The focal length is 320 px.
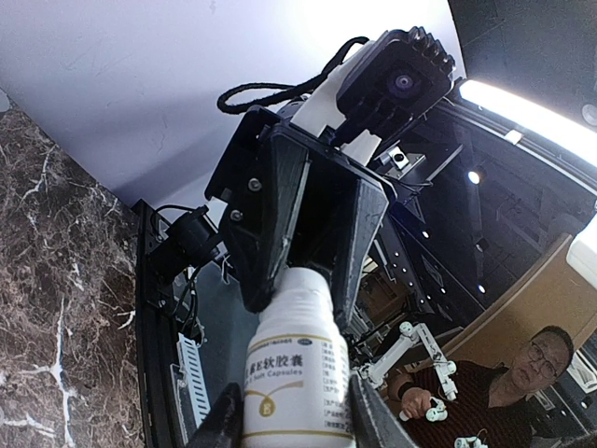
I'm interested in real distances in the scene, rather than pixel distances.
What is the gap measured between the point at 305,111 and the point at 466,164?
13.600 feet

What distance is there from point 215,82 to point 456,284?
5328 millimetres

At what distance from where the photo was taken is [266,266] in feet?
0.377

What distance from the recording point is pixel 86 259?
39.1 cm

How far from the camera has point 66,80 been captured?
47.9cm

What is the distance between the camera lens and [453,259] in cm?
480.3

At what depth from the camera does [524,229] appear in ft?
10.061

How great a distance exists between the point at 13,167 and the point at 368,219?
480 mm

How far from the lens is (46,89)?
0.466m

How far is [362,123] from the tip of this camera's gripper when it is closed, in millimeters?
120

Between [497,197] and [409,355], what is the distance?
3.260 metres

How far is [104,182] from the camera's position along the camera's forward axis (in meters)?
0.626

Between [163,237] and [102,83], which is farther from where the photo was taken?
[163,237]

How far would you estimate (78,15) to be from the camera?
0.421 meters

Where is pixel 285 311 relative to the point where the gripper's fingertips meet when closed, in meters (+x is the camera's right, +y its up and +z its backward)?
(-0.004, 0.027, -0.008)

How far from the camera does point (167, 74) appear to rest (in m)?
0.558

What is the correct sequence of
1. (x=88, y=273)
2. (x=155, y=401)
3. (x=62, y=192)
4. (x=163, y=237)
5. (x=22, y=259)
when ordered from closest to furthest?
(x=22, y=259)
(x=155, y=401)
(x=88, y=273)
(x=62, y=192)
(x=163, y=237)

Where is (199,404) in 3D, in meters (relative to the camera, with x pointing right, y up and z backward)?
(-0.129, -0.253, -0.392)

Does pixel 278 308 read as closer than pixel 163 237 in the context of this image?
Yes

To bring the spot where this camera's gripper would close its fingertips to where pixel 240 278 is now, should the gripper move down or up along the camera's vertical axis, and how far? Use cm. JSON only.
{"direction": "up", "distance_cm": 3.2}

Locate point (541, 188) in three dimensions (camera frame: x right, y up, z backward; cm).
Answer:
(251.4, 37.3, -251.3)

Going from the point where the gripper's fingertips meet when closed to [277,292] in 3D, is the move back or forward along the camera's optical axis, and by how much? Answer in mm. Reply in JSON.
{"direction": "forward", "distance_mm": 20}

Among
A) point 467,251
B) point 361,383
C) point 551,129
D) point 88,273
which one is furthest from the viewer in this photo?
point 467,251

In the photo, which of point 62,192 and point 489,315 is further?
point 489,315

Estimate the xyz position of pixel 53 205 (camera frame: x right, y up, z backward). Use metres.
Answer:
(-0.351, 0.029, -0.385)

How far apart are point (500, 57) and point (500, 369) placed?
2.758 m

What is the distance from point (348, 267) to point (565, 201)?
10.914ft
